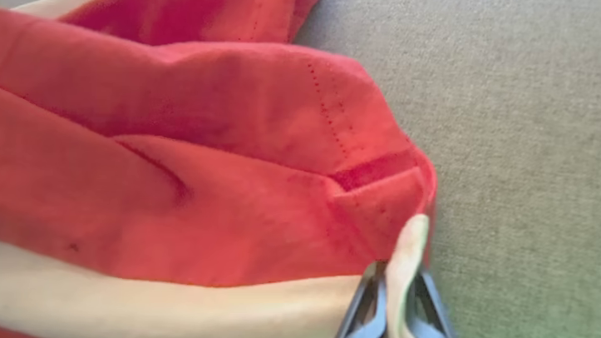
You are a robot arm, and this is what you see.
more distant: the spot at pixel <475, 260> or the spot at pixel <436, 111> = the spot at pixel <436, 111>
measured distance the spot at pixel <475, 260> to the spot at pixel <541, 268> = 0.7 inches
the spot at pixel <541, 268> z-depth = 4.1 inches
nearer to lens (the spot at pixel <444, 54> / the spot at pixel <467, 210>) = the spot at pixel <467, 210>
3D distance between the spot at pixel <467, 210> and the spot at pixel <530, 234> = 0.8 inches
